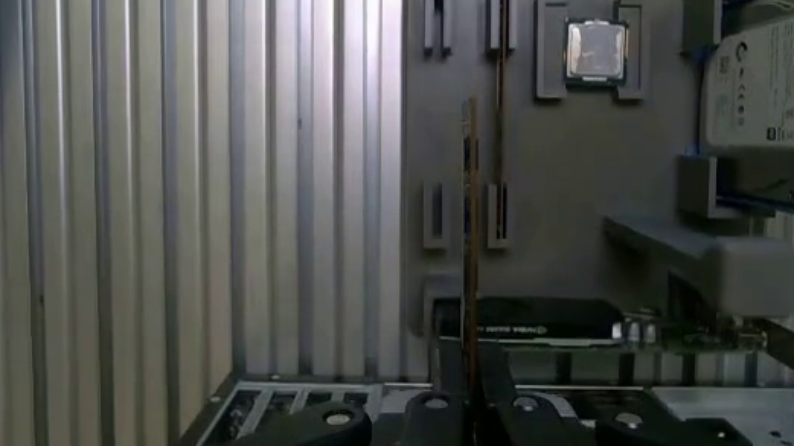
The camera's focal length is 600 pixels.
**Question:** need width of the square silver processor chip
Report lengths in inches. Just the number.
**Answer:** 1.3

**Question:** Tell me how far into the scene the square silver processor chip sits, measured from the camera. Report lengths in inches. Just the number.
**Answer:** 13.2

